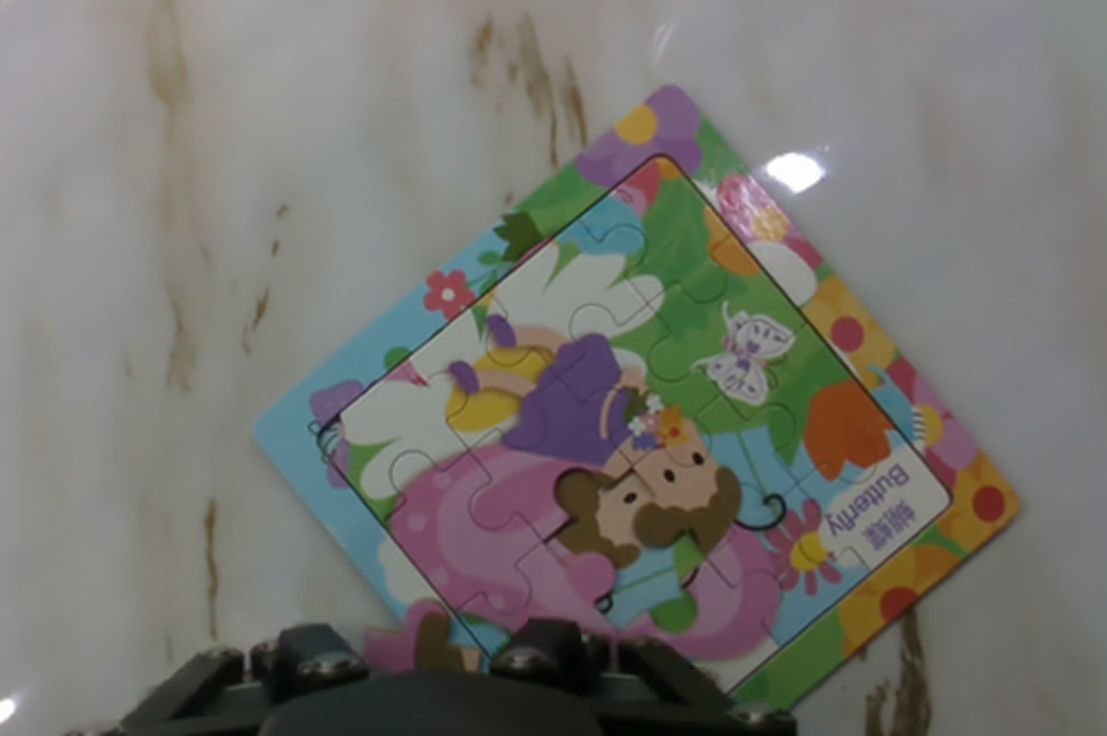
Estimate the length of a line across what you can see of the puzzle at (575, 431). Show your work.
Actual size ≈ 14.6 cm
Endpoints: (443, 271), (795, 696)
Apparent size = √((795 − 443)² + (696 − 271)²) = 552 px
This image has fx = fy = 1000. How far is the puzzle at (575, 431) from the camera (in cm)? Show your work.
Depth = focal length × actual size / apparent size = 1000 × 14.6 / 552 = 26.4 cm
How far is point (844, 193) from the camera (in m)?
0.274
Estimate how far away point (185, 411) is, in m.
0.270
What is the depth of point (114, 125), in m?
0.273
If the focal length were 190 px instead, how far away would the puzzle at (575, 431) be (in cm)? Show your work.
Depth = focal length × actual size / apparent size = 190 × 14.6 / 552 = 5.0 cm
